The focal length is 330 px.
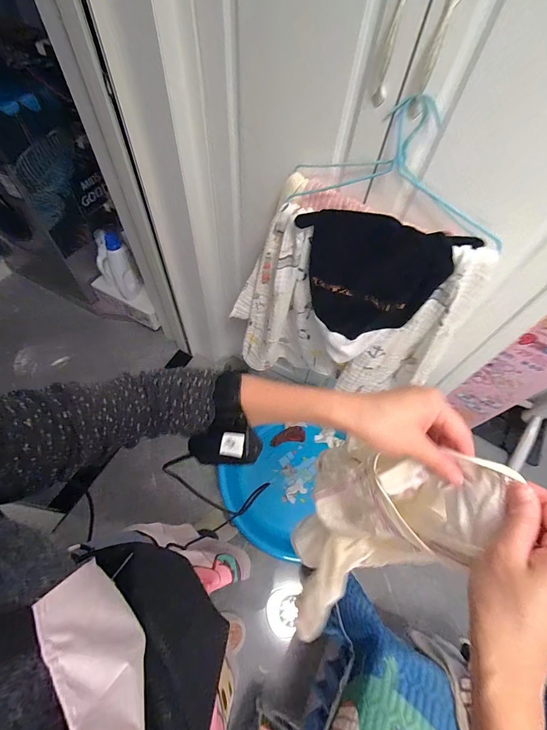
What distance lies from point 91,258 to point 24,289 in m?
0.567

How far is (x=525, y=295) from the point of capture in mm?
665

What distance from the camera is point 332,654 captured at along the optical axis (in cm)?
97.4

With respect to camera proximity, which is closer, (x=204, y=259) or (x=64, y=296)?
(x=204, y=259)

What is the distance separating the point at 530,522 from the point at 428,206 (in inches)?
22.81

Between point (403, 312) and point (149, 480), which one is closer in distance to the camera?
point (403, 312)

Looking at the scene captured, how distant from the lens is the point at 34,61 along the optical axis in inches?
34.61

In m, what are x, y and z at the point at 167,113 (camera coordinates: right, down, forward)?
(-0.247, -0.591, 0.741)

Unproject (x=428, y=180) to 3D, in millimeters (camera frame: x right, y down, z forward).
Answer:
(284, -343, 592)

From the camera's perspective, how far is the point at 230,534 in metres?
1.216

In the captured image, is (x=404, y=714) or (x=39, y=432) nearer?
(x=39, y=432)

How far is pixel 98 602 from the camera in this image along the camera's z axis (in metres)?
0.263

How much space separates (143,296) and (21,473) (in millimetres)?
1338

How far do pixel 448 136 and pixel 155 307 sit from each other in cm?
127.8

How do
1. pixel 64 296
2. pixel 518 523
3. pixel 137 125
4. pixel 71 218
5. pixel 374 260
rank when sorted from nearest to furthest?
pixel 518 523
pixel 374 260
pixel 137 125
pixel 71 218
pixel 64 296

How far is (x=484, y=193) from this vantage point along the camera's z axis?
0.582 metres

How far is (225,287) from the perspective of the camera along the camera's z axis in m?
1.438

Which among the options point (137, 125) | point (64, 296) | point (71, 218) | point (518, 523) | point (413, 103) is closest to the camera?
point (518, 523)

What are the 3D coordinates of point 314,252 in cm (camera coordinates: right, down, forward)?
(9.0, -24.8, 70.5)

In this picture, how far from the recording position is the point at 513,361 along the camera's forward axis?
1021mm

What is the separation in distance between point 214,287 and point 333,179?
880 millimetres

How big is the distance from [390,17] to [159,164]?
730 mm

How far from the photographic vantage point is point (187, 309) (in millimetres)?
1529
